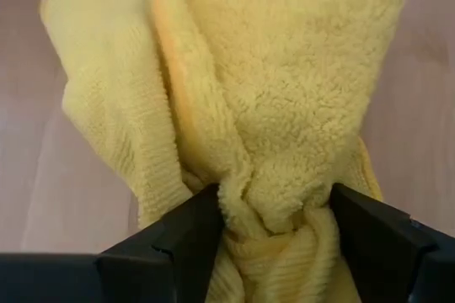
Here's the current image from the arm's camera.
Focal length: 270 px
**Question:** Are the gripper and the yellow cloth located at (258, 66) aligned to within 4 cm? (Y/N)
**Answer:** N

